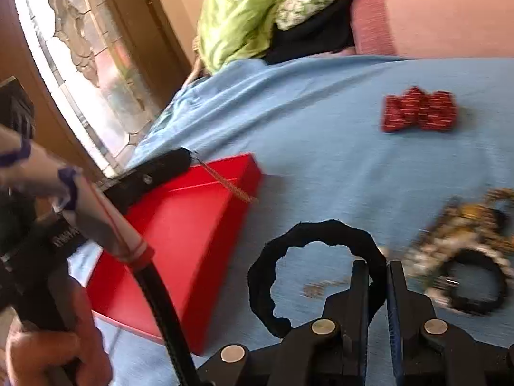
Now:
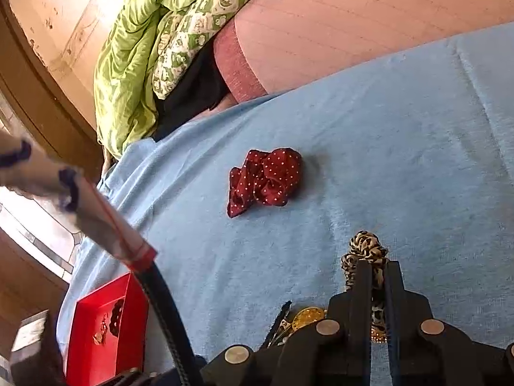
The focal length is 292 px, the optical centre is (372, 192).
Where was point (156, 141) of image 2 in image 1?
[267, 64]
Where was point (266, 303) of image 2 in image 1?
[426, 198]
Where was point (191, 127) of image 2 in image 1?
[312, 61]
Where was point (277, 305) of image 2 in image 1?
[438, 200]
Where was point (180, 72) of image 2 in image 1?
[314, 10]
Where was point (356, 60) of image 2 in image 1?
[485, 53]
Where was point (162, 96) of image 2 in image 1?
[285, 26]
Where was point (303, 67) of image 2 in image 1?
[438, 43]
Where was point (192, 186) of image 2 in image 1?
[320, 105]
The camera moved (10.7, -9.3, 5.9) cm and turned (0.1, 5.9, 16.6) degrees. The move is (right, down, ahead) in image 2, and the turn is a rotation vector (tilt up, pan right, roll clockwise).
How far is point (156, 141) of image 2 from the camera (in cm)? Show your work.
Same point in image 1: (267, 64)
Lens distortion: too large to triangulate
Depth: about 53.4 cm
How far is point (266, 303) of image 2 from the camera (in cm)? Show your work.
Same point in image 1: (426, 198)
Lens distortion: too large to triangulate
Depth: about 21.0 cm
